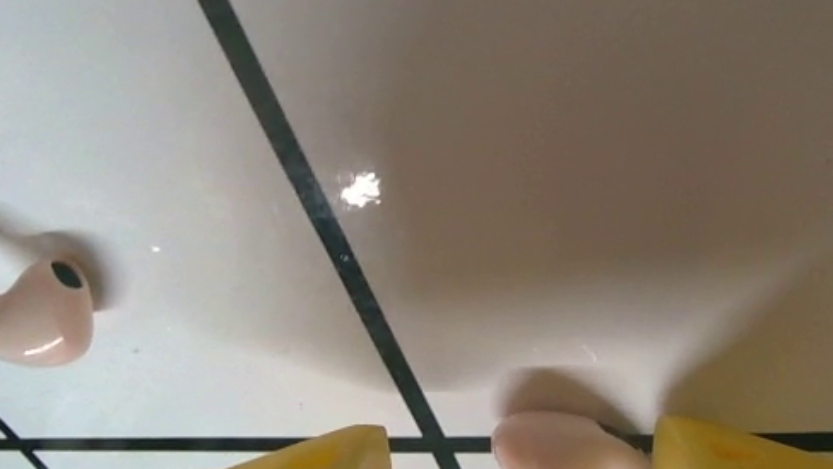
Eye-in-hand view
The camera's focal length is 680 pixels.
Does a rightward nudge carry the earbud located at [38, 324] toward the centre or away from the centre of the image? toward the centre
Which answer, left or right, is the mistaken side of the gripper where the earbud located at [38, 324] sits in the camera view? right
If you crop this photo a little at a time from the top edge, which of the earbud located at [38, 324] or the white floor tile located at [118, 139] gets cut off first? the white floor tile
